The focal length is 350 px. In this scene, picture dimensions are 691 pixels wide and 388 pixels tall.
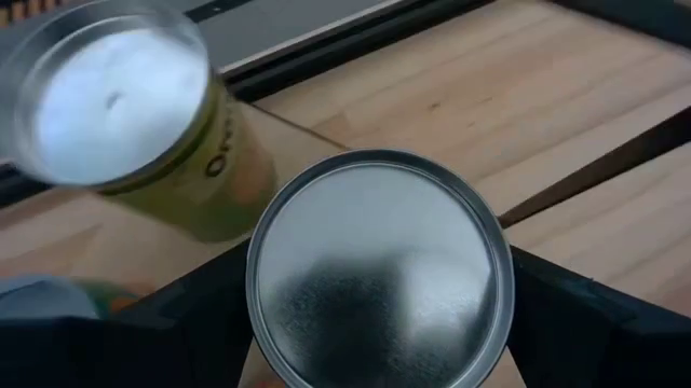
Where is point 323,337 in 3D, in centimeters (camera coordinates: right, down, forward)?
(-0.6, 3.4, 8.4)

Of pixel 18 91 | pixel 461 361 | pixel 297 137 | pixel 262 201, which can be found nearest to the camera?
pixel 461 361

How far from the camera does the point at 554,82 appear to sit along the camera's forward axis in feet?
0.891

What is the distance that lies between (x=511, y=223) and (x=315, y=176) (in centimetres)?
18.8

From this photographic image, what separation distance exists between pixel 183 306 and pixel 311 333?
0.108ft

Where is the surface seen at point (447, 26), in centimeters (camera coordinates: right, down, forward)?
(8.3, -14.3, 28.9)

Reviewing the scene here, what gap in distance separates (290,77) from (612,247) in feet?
0.847

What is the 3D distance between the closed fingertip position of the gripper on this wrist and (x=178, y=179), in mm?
72

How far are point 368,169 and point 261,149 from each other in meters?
0.098

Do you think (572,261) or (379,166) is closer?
(379,166)

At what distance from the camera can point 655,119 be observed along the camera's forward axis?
0.261 meters

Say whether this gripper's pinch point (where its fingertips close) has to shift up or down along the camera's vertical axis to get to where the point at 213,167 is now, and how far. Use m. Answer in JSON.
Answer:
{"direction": "up", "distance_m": 0.030}

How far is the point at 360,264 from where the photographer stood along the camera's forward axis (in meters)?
0.090

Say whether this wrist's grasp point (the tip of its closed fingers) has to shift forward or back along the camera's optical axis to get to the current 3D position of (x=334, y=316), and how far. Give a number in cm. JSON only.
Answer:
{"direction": "back", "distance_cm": 2.3}

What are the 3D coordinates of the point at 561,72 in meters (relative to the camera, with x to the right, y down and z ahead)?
(0.169, -0.099, 0.274)

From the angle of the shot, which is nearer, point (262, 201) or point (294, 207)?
point (294, 207)

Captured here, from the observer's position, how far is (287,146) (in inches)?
8.28

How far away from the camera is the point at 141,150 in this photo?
0.104 metres

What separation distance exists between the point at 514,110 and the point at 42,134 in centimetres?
27.6

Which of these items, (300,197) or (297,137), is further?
(297,137)

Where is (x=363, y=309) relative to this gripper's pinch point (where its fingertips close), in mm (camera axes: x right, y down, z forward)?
(-6, 9, -23)

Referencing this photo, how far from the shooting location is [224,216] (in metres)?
0.161

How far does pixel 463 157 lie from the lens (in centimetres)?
25.4

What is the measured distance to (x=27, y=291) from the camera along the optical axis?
0.134 metres

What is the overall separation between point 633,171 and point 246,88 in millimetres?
288

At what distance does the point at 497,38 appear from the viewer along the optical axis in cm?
28.5

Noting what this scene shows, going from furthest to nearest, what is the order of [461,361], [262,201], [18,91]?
1. [262,201]
2. [18,91]
3. [461,361]
